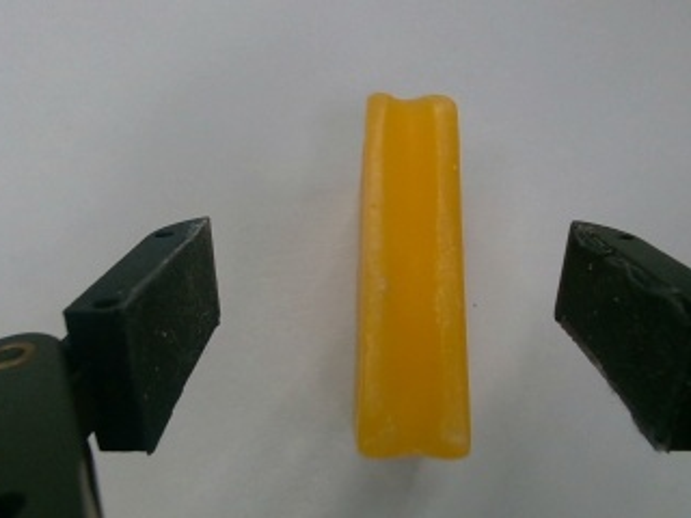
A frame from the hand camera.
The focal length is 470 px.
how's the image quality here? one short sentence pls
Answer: The image is a bit soft and grainy, with fairly even, dim lighting and no harsh shadows.
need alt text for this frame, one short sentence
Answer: A yellow-orange grooved bar lies on a pale grey surface between two black gripper jaws.
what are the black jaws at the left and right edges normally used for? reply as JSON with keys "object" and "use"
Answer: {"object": "gripper jaws", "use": "grasping and holding objects"}
Give the depth of the bar at (413, 281) relative to the camera.
Answer: 12.9 centimetres
